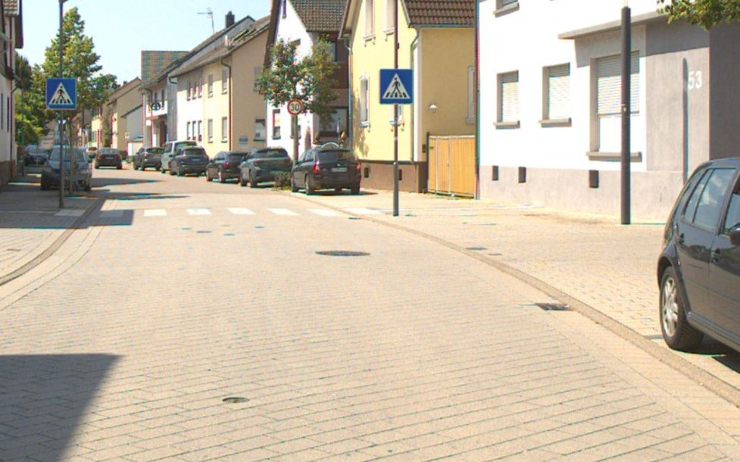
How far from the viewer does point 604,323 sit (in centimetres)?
1089

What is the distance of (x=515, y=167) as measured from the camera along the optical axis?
31970 mm

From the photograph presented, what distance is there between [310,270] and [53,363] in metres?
6.25

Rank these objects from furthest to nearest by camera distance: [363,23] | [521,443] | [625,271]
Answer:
[363,23] > [625,271] > [521,443]

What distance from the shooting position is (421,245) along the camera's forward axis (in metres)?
18.5

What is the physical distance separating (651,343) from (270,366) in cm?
318

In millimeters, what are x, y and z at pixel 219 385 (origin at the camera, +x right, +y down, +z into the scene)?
(-943, 918, 7689)

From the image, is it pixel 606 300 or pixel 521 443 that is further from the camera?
pixel 606 300

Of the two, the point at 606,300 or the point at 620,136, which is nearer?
the point at 606,300

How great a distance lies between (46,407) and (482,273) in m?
8.33

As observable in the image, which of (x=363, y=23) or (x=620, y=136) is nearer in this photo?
(x=620, y=136)

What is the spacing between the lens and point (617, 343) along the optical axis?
9.79m

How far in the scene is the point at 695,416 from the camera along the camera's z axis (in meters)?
7.20

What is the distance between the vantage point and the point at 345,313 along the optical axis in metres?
11.0

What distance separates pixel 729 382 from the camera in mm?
8153

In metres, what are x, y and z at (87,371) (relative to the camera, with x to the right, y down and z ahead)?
(-1.89, 0.89, 8.19)

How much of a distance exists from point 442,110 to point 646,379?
31.4 meters

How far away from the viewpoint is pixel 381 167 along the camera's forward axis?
142 feet

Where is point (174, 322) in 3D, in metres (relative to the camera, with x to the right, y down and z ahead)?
(-1.67, 0.75, 10.48)

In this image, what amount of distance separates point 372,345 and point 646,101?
1638 centimetres

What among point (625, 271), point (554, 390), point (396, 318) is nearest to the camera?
point (554, 390)

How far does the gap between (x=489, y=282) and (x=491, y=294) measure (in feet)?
3.96

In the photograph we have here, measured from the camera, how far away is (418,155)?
39.2m
